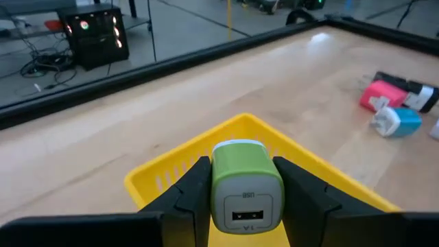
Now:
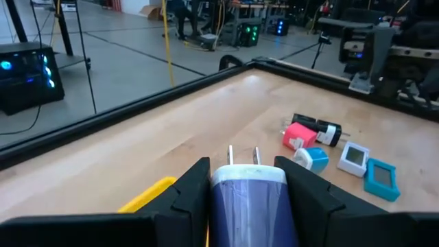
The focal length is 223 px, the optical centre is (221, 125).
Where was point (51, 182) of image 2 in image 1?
[130, 114]
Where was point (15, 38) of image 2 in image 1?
[91, 0]
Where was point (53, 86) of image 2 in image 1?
[120, 46]
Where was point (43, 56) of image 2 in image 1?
[113, 17]
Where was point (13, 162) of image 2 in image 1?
[99, 94]
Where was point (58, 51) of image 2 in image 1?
[125, 12]
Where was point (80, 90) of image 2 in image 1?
[143, 51]
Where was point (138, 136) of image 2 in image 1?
[204, 82]
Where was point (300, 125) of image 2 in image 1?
[385, 83]
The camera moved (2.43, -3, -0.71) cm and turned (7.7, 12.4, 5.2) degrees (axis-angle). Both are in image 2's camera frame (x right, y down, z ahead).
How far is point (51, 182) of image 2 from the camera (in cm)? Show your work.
Same point in image 1: (130, 114)
Lens distortion: small
Corrected for the turn = (130, 114) rotated by (-7.7, -12.4, -5.2) degrees = (67, 156)
Parallax in y = 156 - 182 = -26 px
Pixels from centre = 156 - 125 = 31 px
Depth = (focal length * move down - pixels from centre * move ahead) / parallax = (223 * (-3) - 31 * (-0.71)) / (-26) = (-669 - (-22.01)) / (-26) = -646.99 / (-26) = 24.9 cm
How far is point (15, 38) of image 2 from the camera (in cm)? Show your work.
Same point in image 1: (91, 0)
Lens distortion: small
Corrected for the turn = (91, 0) rotated by (-7.7, -12.4, -5.2) degrees = (17, 35)
Parallax in y = 35 - 38 = -3 px, too small to triangulate
Estimated depth: about 230.0 cm
